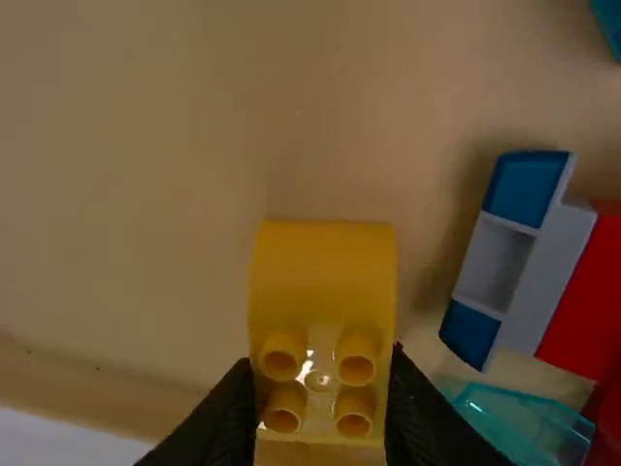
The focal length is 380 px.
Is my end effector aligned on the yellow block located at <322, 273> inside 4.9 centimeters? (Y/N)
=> Y.
